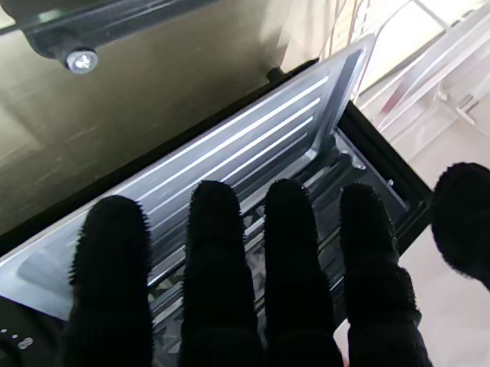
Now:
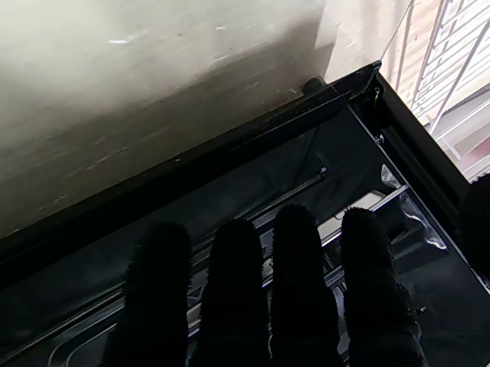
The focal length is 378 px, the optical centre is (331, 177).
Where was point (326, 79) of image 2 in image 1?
[282, 69]
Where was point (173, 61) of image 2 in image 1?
[203, 63]
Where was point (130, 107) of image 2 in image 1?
[176, 91]
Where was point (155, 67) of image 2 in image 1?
[194, 67]
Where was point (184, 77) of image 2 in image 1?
[205, 71]
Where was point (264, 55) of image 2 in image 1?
[248, 55]
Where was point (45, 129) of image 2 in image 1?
[134, 105]
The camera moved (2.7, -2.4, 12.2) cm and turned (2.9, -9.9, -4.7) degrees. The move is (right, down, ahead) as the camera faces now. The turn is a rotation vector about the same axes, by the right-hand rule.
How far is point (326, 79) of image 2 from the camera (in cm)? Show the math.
Match in image 1: (282, 69)
Lens distortion: small
Without the rotation = (282, 69) rotated by (-2.9, 9.9, 4.7) degrees = (356, 89)
Shift in x = 356 − 326 = 30 px
Pixels from centre = 356 − 331 = 25 px
Depth = (focal length × move right − pixels from centre × move ahead) ÷ shift = (378 × 2.7 − 25 × 12.2) ÷ 30 = (1020.6 − 305) ÷ 30 = 715.6 ÷ 30 = 23.9 cm
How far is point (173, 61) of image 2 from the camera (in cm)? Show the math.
Match in image 1: (203, 63)
Lens distortion: small
Without the rotation = (203, 63) rotated by (-2.9, 9.9, 4.7) degrees = (282, 81)
Shift in x = 282 − 173 = 109 px
Pixels from centre = 282 − 331 = -49 px
Depth = (focal length × move right − pixels from centre × move ahead) ÷ shift = (378 × 2.7 − (-49) × 12.2) ÷ 109 = (1020.6 − (-597.8)) ÷ 109 = 1618.4 ÷ 109 = 14.8 cm
